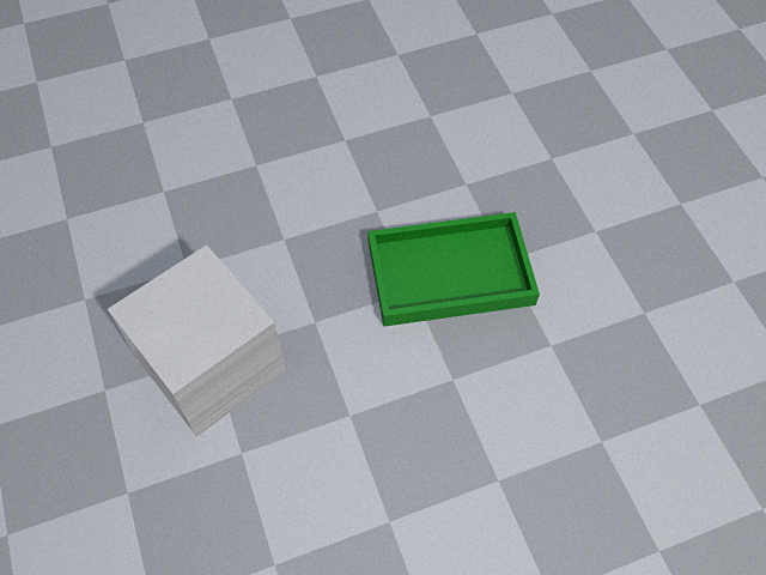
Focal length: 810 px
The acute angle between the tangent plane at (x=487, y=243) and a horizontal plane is 0°.
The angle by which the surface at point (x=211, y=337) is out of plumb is 90°.
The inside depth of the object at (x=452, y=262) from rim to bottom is 0.008 meters.
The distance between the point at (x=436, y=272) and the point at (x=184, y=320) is 0.131 meters.
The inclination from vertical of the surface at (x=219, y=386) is 0°.
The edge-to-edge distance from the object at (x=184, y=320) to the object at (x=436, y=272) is 0.052 meters.
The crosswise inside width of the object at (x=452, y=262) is 0.043 meters.
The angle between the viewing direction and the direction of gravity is 30°.
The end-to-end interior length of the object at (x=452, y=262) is 0.071 meters.
